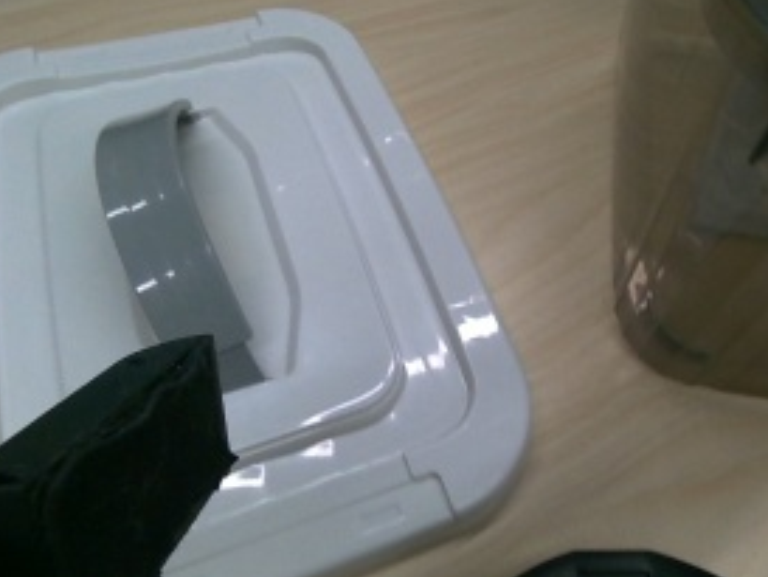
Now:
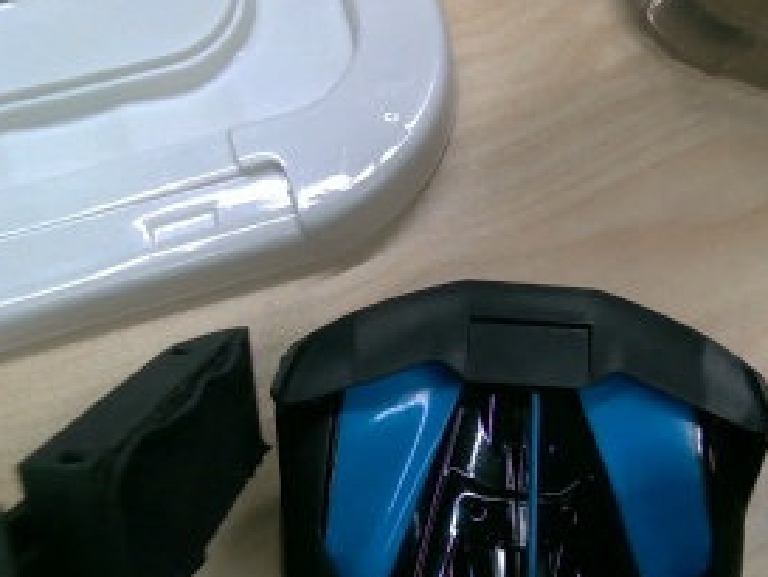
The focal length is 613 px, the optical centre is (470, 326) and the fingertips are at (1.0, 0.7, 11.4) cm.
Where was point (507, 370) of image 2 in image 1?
out of view
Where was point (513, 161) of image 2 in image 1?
[571, 452]
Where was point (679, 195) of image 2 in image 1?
[681, 465]
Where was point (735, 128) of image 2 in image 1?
[709, 416]
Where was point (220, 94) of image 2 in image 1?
[390, 428]
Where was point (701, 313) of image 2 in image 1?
[709, 547]
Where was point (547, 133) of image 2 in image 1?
[591, 431]
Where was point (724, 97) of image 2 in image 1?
[699, 395]
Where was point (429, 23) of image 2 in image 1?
[514, 373]
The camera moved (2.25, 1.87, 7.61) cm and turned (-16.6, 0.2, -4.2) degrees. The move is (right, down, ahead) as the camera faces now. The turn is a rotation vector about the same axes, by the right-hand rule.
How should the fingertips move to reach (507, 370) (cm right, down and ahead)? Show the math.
Same point in image 1: out of view, so can't triangulate
Estimated depth ≈ 7.3 cm
Right of the camera = (x − centre x) × depth ÷ focal length = (507 − 470) × 7.3 ÷ 613 = 0.4 cm
Down from the camera = (y − centre y) × depth ÷ focal length = (370 − 326) × 7.3 ÷ 613 = 0.5 cm
From the fingertips = (right, down, depth) − fingertips = (0.4, 0.5, 7.3) − (1.0, 0.7, 11.4) = (-0.6, -0.2, -4.1) cm
Would the fingertips close on that exact spot? maybe
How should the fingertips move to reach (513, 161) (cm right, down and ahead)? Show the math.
Same point in image 1: (571, 452)
Lens distortion: small
Without the rotation = (571, 452) rotated by (16.6, -0.2, 4.2) degrees = (564, 280)
Shift in y = 280 − 161 = 119 px
Pixels from centre = 280 − 326 = -46 px
Depth = (focal length × move down − pixels from centre × move ahead) ÷ shift = (613 × 1.87 − (-46) × 7.61) ÷ 119 = (1146.31 − (-350.06)) ÷ 119 = 1496.37 ÷ 119 = 12.6 cm
Right of the camera = (x − centre x) × depth ÷ focal length = (513 − 470) × 12.6 ÷ 613 = 0.9 cm
Down from the camera = (y − centre y) × depth ÷ focal length = (161 − 326) × 12.6 ÷ 613 = -3.4 cm
From the fingertips = (right, down, depth) − fingertips = (0.9, -3.4, 12.6) − (1.0, 0.7, 11.4) = (-0.1, -4.1, 1.2) cm
Would the fingertips close on that exact spot? no
